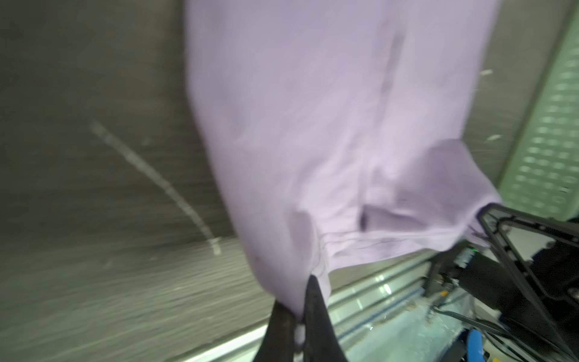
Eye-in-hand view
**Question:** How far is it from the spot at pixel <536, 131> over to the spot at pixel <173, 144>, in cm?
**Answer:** The straight-line distance between the spot at pixel <536, 131> and the spot at pixel <173, 144> is 47 centimetres.

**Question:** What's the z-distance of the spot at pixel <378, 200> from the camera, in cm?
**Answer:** The spot at pixel <378, 200> sits 15 centimetres from the camera.

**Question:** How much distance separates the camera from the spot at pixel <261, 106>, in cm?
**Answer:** Seen from the camera, the spot at pixel <261, 106> lies at a depth of 9 centimetres.

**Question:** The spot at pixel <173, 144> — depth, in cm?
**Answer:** The range from the camera to the spot at pixel <173, 144> is 9 centimetres.

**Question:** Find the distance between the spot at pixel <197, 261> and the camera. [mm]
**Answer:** The spot at pixel <197, 261> is at a depth of 110 millimetres.

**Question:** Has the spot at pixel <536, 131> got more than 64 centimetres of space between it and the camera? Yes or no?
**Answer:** no

